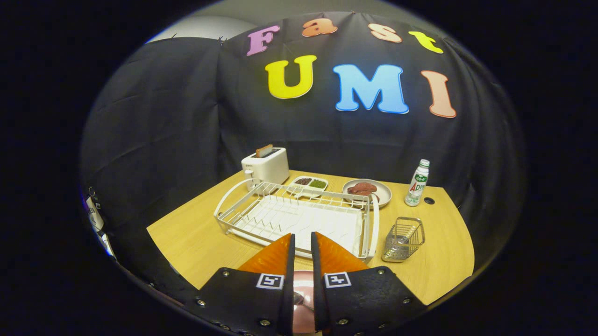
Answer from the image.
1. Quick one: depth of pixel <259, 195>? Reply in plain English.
Maybe 0.587 m.
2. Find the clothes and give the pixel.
I can't find the clothes in this picture.
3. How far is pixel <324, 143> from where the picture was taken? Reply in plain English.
Estimated at 0.759 m.
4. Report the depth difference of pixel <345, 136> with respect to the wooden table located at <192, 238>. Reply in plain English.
The gap is 0.370 m.
